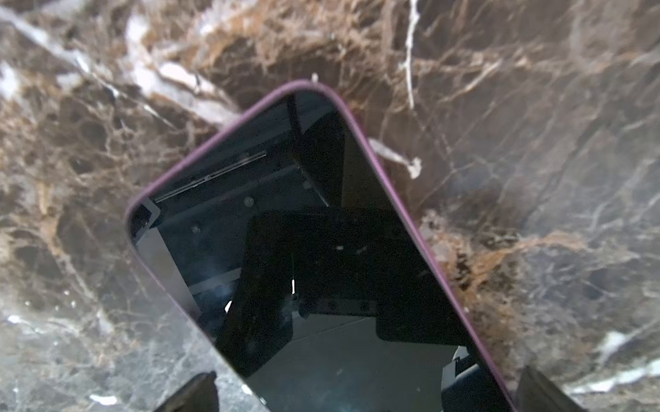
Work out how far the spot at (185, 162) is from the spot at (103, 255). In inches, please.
About 1.7 in, straight-line.
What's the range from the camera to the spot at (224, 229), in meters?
About 0.098 m from the camera.
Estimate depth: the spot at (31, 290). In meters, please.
Somewhere near 0.117 m.
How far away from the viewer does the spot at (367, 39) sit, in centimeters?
Approximately 7.8 cm.
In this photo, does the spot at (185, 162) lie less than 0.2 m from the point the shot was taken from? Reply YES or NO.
YES
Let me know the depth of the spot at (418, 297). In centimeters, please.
About 9.3 cm.
